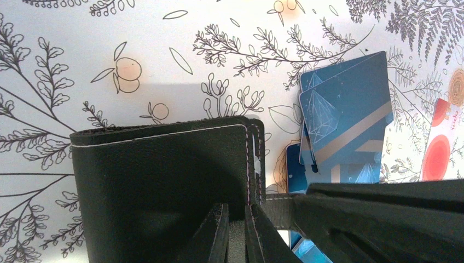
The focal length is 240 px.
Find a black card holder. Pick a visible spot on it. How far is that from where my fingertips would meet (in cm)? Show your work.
Where the fingertips would meet: at (237, 216), depth ≈ 9.5 cm
Black card holder: at (157, 172), depth ≈ 8.6 cm
Forward = object depth − fingertip depth = 8.6 − 9.5 = -0.9 cm
Right of the fingertips ≈ -2.9 cm
Down from the fingertips ≈ -1.9 cm
Total distance = √(forward² + right² + down²) = √((-0.9)² + (-2.9)² + (-1.9)²) = 3.6 cm
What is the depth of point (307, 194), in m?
0.11
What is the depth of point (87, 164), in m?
0.08
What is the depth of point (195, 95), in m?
0.11
